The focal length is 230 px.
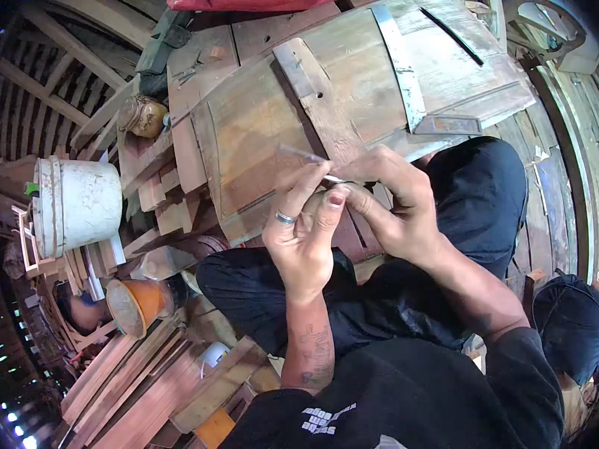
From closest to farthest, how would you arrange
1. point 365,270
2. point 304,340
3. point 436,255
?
point 436,255
point 304,340
point 365,270

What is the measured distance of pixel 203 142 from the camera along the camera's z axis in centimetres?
36.9

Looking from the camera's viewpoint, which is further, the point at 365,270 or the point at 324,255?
the point at 365,270

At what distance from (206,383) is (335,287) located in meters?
0.37

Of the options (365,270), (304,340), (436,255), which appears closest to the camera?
(436,255)

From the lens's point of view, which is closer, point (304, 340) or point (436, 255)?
point (436, 255)

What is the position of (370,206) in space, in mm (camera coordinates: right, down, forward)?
(65, -17, 204)

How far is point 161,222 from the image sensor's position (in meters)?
0.65

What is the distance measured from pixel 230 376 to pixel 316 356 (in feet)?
0.97

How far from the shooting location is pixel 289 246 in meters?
0.22

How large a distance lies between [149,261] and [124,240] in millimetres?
922

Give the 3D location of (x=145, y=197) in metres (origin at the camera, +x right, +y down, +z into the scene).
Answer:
(-0.471, -0.087, 0.591)

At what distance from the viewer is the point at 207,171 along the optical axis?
1.238ft

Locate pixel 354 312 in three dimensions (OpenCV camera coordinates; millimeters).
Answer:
(96, 152, 372)

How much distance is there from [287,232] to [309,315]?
0.11 meters

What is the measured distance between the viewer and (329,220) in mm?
204

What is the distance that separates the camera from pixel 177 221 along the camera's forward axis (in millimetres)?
628

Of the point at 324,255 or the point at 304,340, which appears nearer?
the point at 324,255

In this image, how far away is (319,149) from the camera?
0.938ft

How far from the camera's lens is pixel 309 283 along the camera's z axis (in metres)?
0.23

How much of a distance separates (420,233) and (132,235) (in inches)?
62.04

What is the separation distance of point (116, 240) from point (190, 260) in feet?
1.38

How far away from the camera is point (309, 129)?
29.2cm
